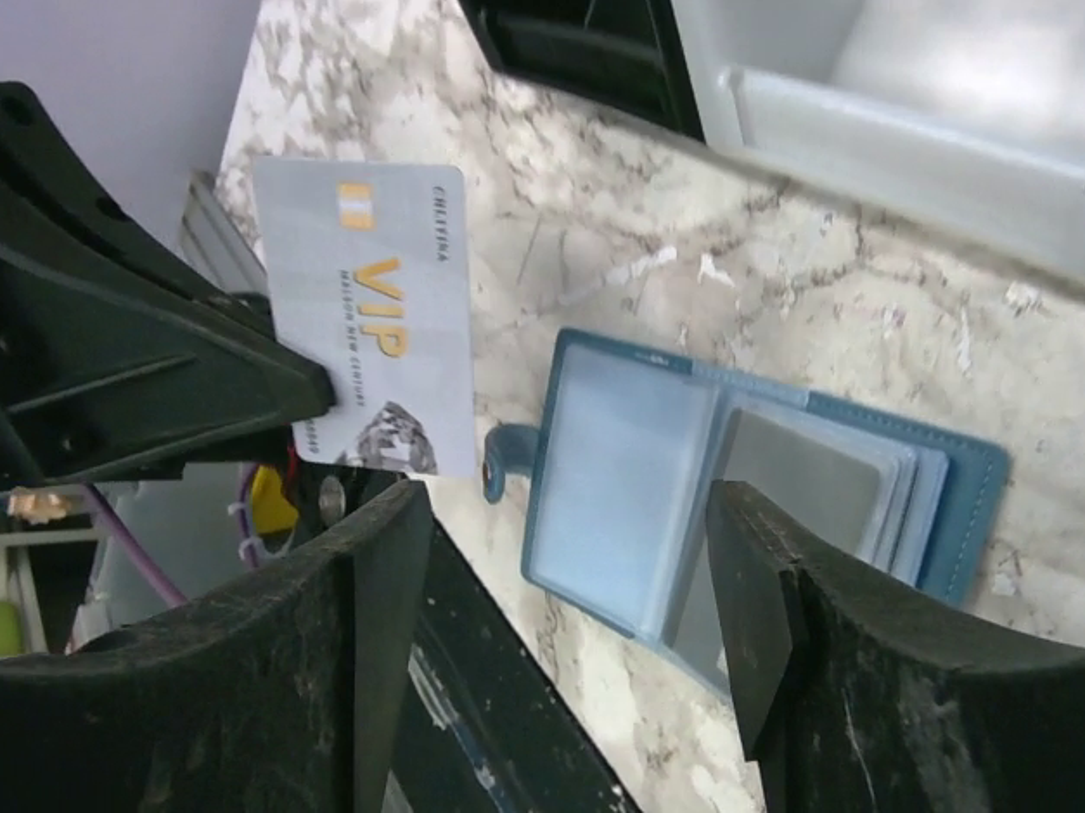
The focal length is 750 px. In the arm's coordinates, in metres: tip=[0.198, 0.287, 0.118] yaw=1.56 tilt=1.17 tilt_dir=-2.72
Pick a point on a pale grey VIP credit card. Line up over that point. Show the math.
Pale grey VIP credit card: pixel (369, 320)
Going straight down, the gripper lands at: (807, 491)
Error right in the image ≈ -0.063 m
Error up in the image ≈ 0.044 m
Image right, in the arm's axes = (cos(yaw), sin(yaw)) = (cos(1.56), sin(1.56)) = (0.011, 1.000)
Image up, in the arm's axes = (-sin(yaw), cos(yaw)) = (-1.000, 0.011)
Move = error right * image right + error up * image up = -0.063 * (0.011, 1.000) + 0.044 * (-1.000, 0.011) = (-0.045, -0.063) m
Goal = tip + move = (0.198, 0.287) + (-0.045, -0.063) = (0.153, 0.224) m
Distance to move = sqrt((-0.045)^2 + (-0.063)^2) = 0.077 m
Lined up before moving (within 0.02 m)? 0.077 >= 0.02, so no
